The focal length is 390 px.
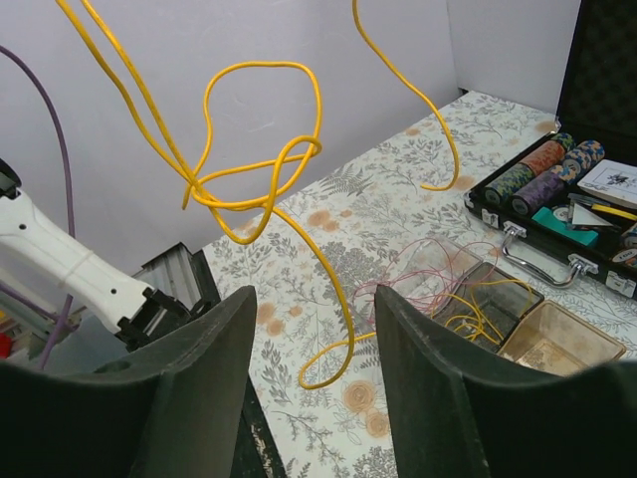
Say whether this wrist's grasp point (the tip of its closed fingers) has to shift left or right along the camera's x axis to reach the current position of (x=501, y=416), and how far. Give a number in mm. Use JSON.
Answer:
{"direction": "right", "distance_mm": 25}

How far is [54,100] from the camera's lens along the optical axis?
0.620 m

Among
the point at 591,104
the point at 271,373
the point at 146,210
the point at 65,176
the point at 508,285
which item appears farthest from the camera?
the point at 146,210

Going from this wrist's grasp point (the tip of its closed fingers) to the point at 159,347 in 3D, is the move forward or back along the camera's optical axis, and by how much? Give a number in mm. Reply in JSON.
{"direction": "back", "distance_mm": 62}

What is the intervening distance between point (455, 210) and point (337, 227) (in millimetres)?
203

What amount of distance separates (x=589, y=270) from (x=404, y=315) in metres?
0.455

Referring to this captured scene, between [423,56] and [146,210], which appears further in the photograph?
[423,56]

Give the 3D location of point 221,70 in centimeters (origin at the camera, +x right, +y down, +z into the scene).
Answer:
(-17.6, -31.3, 70.3)

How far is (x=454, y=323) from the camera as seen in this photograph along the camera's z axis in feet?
1.561

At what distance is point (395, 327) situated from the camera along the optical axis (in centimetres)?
10.5

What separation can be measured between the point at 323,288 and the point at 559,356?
0.323 m

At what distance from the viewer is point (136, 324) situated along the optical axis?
1.586 feet

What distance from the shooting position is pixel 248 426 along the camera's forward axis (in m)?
0.496

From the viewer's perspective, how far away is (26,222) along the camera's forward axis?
0.440 m

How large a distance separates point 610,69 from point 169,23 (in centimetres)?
67.5

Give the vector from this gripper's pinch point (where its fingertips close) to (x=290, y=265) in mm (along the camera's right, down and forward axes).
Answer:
(-48, 19, 528)

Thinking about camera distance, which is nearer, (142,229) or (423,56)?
(142,229)

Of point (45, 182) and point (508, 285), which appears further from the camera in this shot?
point (45, 182)

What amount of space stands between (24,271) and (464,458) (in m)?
0.857

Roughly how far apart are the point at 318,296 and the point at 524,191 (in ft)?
1.096

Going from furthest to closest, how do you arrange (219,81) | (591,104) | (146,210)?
(146,210), (219,81), (591,104)

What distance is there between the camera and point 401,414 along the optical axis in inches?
3.80

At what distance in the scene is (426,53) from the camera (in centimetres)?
86.4

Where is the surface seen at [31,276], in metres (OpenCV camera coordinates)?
(-0.533, 0.061, 0.717)

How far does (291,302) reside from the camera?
617 mm

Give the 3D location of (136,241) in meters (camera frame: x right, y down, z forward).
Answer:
(-0.371, -0.004, 0.794)

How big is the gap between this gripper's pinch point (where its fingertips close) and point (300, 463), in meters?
0.367
